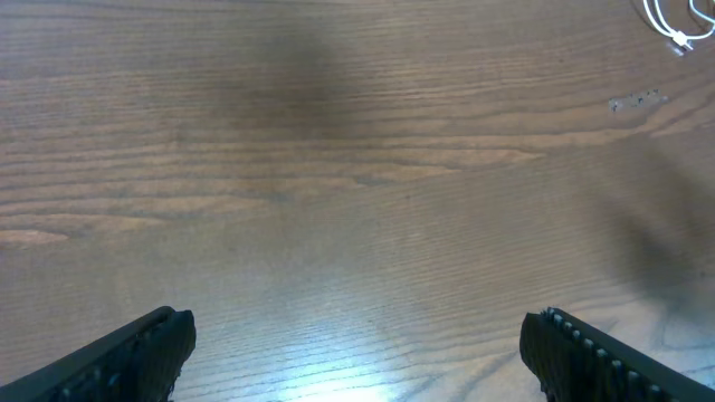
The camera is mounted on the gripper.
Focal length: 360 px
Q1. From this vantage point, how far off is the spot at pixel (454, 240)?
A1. 348 mm.

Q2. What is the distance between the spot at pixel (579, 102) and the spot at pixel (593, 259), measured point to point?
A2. 173 mm.

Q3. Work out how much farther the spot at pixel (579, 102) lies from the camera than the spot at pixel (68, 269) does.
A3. 113 mm.

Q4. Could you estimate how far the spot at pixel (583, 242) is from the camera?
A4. 373 mm.

